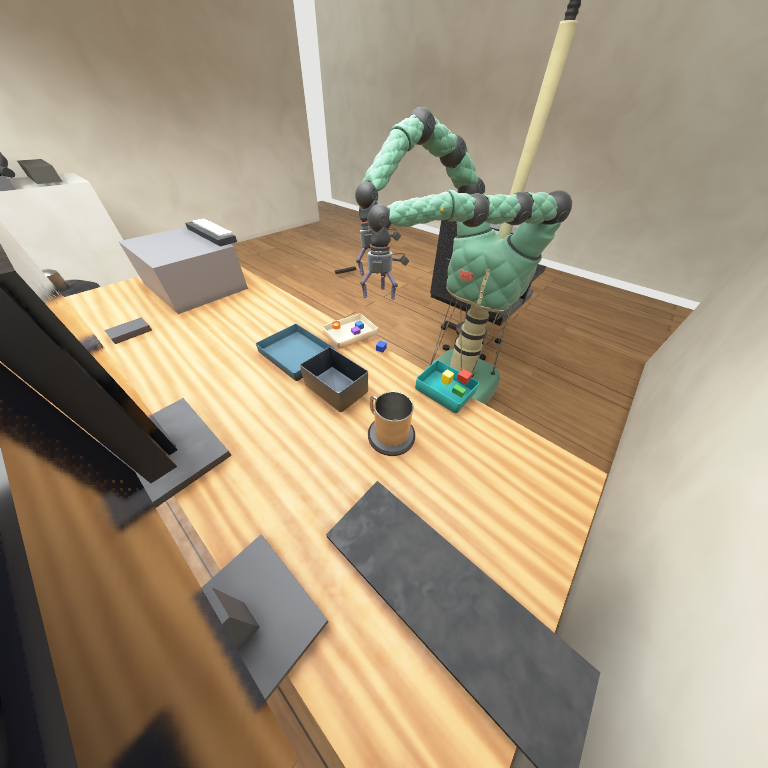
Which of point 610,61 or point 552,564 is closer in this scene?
point 552,564

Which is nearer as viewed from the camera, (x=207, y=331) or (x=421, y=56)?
(x=207, y=331)

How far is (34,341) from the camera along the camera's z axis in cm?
31.4

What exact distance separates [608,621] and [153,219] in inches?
189.76

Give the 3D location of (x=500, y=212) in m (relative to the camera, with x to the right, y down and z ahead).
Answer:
(0.399, -0.588, 0.968)

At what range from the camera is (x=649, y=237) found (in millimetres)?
3120

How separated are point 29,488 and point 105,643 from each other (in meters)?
0.119

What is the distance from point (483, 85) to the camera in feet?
11.064

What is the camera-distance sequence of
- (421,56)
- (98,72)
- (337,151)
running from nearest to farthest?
(98,72) → (421,56) → (337,151)

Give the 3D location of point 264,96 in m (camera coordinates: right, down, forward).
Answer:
(-1.446, -3.479, 3.420)

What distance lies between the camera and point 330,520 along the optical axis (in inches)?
27.89

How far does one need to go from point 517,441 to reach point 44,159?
4.326m

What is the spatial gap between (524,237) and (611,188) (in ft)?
10.389

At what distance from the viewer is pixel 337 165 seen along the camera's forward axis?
17.518 ft

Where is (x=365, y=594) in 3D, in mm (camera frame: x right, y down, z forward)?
(-40, 451, 605)

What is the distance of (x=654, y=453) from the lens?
1.272 meters

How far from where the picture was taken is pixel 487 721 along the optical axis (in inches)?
19.12

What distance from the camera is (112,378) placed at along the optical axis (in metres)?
0.401

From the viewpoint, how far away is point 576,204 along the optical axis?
3.378 metres

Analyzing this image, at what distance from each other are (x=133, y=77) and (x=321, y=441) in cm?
409.8

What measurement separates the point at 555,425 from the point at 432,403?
1.319 m

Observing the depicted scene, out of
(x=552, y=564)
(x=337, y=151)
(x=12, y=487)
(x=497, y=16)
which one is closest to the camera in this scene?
(x=12, y=487)
